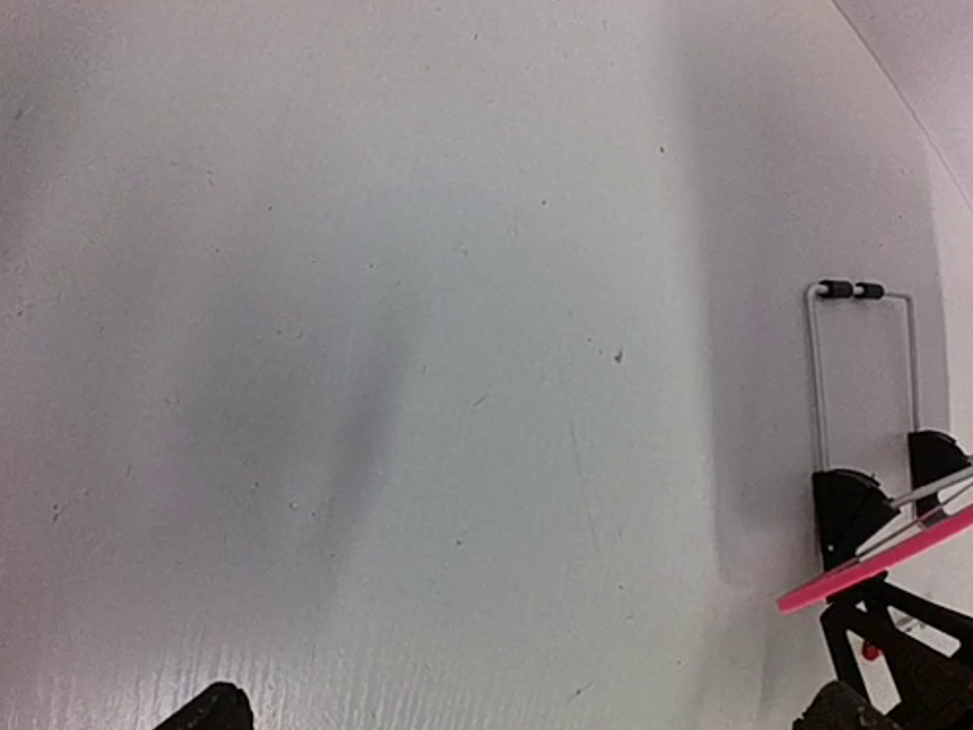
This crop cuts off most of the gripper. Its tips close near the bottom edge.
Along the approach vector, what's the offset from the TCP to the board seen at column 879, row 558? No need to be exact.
10 centimeters.
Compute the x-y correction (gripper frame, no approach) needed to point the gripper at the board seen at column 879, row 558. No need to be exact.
Right: 12 centimeters / down: 6 centimeters.
